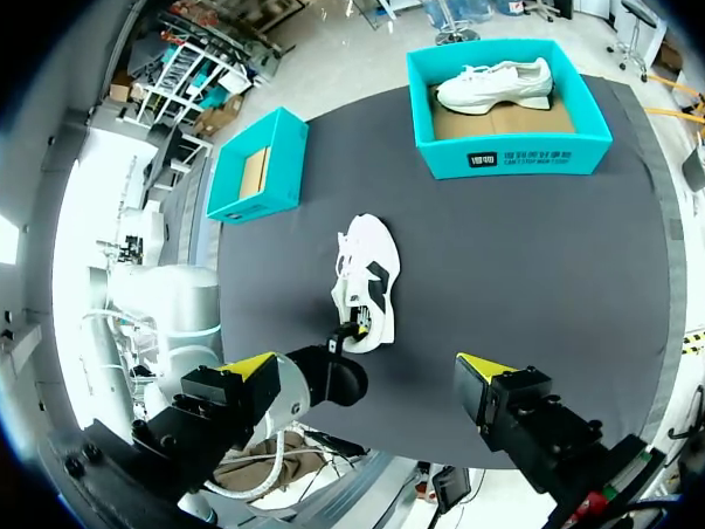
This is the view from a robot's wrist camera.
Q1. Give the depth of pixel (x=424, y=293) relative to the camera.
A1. about 19.1 inches

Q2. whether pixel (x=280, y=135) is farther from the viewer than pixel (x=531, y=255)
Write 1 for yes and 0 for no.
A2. 1

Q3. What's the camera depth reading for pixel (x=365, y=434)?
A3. about 20.4 inches

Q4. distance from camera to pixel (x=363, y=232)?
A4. about 20.4 inches

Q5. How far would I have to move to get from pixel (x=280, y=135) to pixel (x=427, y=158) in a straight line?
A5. about 17.4 inches

